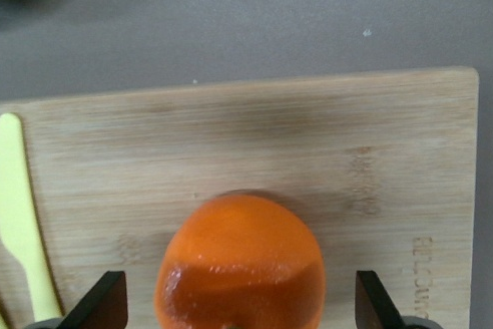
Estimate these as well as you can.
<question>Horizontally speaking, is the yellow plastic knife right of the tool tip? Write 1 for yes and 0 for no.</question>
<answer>0</answer>
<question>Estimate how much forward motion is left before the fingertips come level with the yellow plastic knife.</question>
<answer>1.4 inches from the fingertips.</answer>
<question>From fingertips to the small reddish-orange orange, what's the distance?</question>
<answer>Something like 0.6 inches.</answer>
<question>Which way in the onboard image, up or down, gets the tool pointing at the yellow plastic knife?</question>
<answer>Go up to aim at the yellow plastic knife.</answer>
